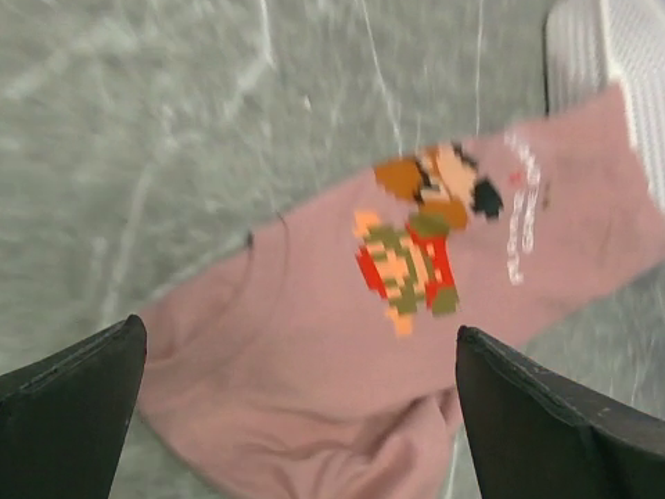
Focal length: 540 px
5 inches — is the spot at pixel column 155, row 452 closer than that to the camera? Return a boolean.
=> False
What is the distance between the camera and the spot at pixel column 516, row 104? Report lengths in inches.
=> 23.4
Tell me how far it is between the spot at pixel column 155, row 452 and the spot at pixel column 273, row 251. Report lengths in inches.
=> 5.3
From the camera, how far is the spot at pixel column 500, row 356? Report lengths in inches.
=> 4.6
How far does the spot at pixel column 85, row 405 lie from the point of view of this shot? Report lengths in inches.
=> 4.3
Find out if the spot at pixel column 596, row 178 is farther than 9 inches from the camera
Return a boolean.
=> True
